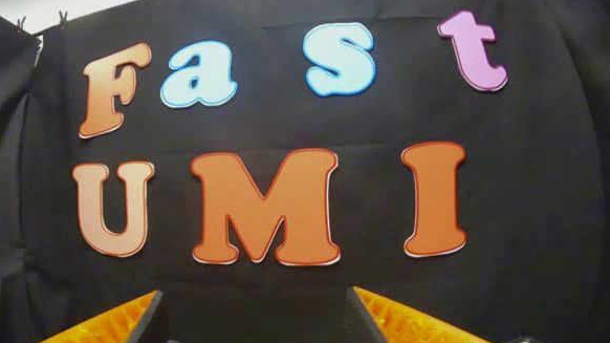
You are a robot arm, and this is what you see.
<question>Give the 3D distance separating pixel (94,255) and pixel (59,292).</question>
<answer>0.269 meters.</answer>
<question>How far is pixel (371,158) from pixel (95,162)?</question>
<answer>0.812 meters.</answer>
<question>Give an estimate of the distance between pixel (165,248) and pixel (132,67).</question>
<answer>0.670 meters.</answer>
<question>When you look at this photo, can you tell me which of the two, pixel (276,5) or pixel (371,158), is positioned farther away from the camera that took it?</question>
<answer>Pixel (276,5).</answer>
